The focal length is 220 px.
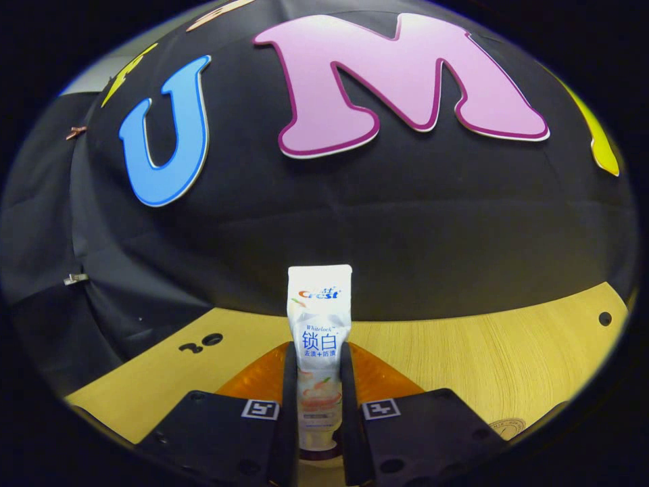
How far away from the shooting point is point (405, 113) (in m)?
0.190

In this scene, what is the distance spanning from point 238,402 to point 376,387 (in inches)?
2.41

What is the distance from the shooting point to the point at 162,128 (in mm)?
262

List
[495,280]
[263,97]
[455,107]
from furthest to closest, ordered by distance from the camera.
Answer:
[495,280] → [263,97] → [455,107]

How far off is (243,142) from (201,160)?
86 millimetres

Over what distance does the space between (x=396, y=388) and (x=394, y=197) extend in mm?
231

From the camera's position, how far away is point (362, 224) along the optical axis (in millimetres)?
284

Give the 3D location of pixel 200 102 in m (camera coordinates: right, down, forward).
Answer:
(-0.186, -0.249, 0.225)

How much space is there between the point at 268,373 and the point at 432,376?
272 mm

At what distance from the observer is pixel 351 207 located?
27.4 cm

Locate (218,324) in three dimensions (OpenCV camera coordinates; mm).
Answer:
(-275, 238, 485)

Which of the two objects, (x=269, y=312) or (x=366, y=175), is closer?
(x=366, y=175)

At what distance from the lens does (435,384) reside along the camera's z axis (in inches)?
8.39

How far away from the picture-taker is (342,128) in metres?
0.216

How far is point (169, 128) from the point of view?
0.259 metres

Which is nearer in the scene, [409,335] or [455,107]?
[455,107]

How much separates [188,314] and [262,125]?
0.621 meters

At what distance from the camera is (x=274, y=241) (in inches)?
13.35

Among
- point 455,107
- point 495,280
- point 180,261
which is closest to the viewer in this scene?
point 455,107

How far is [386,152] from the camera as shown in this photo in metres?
0.224

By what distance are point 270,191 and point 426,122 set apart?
0.226m

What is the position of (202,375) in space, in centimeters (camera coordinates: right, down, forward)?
(-22.9, 28.1, 29.2)

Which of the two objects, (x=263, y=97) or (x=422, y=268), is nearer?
(x=263, y=97)
